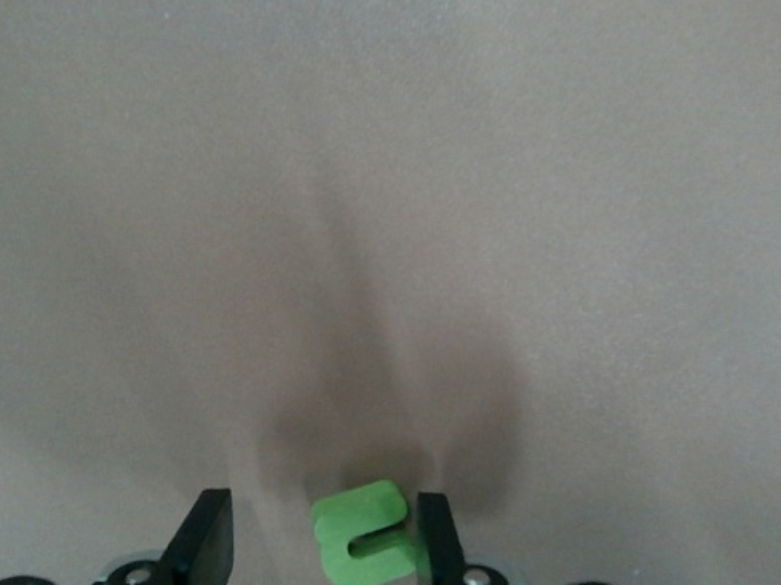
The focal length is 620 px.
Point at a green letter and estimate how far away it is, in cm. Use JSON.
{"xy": [364, 534], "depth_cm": 15.6}
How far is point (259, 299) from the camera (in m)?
0.15
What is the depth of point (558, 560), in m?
0.16
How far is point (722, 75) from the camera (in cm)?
13.4
